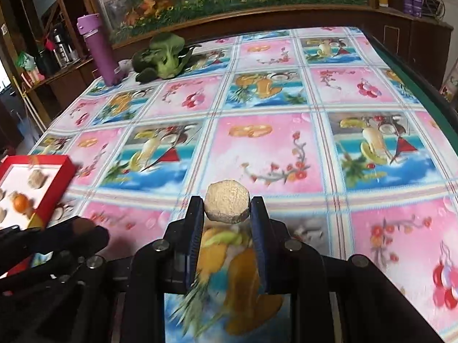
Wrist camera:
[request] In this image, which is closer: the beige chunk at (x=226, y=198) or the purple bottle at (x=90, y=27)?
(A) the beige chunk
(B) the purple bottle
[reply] A
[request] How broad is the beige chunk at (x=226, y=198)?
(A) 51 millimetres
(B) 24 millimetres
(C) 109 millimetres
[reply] B
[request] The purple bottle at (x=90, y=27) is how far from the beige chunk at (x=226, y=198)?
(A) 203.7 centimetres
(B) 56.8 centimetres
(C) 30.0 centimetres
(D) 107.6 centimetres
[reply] B
